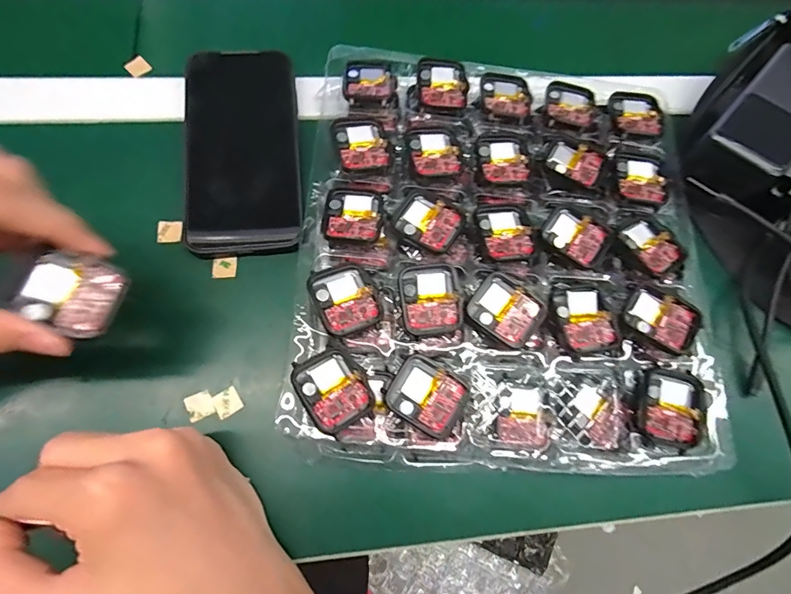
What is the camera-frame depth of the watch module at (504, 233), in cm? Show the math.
Opposite edges: (479, 233), (532, 233)
True span parallel to the image plane ≈ 3.5 cm
Span in pixels = 532 - 479 = 53 px
Focal length ≈ 410 px
Distance = focal length × true span / span in pixels = 410 × 3.5 / 53 = 27.1 cm
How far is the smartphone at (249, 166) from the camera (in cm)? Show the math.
Opposite edges: (242, 52), (242, 254)
True span parallel to the image plane ≈ 14.2 cm
Span in pixels = 254 - 52 = 202 px
Distance = focal length × true span / span in pixels = 410 × 14.2 / 202 = 28.8 cm
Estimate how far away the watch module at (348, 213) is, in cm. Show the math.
Opposite edges: (322, 216), (382, 216)
True span parallel to the image plane ≈ 3.9 cm
Span in pixels = 382 - 322 = 60 px
Distance = focal length × true span / span in pixels = 410 × 3.9 / 60 = 26.6 cm
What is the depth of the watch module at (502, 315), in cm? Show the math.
Opposite edges: (478, 287), (534, 331)
True span parallel to the image plane ≈ 4.5 cm
Span in pixels = √((534 - 478)² + (331 - 287)²) = 71 px
Distance = focal length × true span / span in pixels = 410 × 4.5 / 71 = 26.0 cm
